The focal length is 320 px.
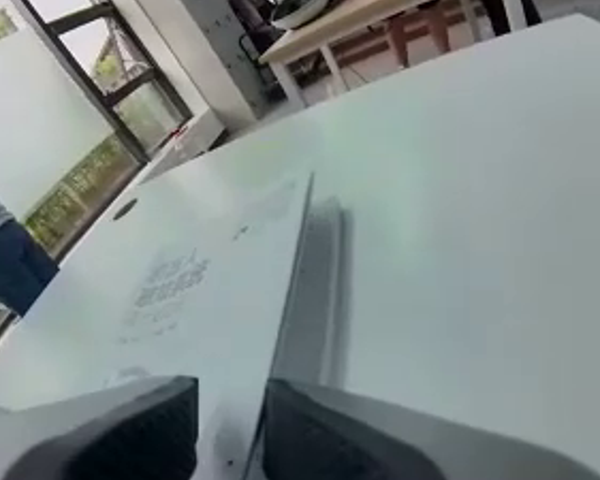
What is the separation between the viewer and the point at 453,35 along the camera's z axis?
2.611 m

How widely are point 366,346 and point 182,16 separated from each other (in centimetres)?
343.9

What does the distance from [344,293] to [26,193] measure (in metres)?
2.559

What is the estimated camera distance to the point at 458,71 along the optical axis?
30.8cm

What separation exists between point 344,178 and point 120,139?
2.942 meters

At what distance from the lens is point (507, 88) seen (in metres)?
0.250

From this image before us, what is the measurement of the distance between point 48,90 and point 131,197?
7.991ft

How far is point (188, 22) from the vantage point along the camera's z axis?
101.86 inches

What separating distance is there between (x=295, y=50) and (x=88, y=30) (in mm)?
2607

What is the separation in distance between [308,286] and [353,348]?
0.174ft

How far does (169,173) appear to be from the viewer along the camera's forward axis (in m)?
0.539

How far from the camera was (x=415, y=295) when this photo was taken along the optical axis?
16.6 centimetres

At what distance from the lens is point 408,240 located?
0.638ft

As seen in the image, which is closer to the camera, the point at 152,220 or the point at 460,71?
the point at 460,71

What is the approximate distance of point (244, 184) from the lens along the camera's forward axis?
0.353 m

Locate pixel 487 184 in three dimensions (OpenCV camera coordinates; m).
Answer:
(0.119, -0.033, 0.194)

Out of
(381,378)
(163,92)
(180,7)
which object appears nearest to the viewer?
(381,378)

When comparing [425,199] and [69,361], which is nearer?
[425,199]

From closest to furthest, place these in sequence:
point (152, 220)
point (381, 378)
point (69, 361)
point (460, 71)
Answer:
point (381, 378)
point (69, 361)
point (460, 71)
point (152, 220)

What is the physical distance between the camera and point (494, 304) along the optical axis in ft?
0.471

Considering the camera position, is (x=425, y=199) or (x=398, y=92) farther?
(x=398, y=92)

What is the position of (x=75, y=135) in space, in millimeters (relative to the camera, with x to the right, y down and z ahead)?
(-1831, -870, 2156)

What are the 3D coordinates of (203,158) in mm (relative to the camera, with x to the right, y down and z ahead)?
(-156, -135, 501)
